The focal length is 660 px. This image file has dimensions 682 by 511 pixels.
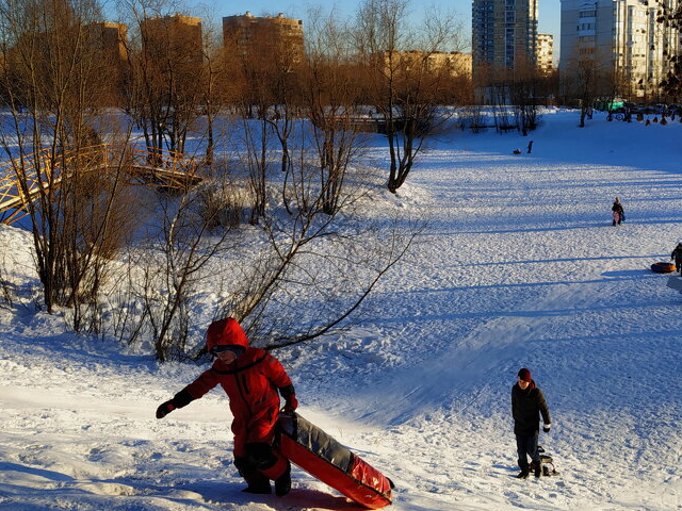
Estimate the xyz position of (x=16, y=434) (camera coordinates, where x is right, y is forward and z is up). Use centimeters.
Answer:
(-336, 739, -184)

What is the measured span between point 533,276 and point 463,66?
24412 millimetres

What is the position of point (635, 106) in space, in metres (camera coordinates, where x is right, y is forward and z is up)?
(31.91, 67.54, 16.05)

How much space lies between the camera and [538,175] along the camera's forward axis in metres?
43.2

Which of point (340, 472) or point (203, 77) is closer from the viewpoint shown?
point (340, 472)

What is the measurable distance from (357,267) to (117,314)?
8956 mm

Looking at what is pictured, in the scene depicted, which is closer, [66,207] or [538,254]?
[66,207]

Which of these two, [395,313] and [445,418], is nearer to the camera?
[445,418]

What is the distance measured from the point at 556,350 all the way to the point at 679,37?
8.29 m

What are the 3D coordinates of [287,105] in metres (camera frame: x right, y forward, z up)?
(-2.47, 30.37, 7.01)

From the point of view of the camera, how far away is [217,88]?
31654 mm

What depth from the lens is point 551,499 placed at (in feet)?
25.9

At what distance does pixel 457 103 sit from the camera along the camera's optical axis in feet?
149

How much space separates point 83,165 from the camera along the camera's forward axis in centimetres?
1592

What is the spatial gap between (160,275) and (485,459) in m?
10.8

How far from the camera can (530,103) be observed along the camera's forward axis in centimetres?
6660

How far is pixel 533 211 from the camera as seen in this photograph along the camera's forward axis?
30.5 metres

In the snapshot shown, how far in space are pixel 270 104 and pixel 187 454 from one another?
86.6ft

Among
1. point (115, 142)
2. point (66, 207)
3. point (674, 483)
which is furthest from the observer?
point (115, 142)

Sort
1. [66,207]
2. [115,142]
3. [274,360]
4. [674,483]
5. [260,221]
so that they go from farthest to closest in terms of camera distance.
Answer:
[260,221], [115,142], [66,207], [674,483], [274,360]

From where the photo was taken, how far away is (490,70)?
76626mm

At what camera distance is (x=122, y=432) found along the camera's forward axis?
8288 millimetres

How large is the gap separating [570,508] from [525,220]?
22.1 metres
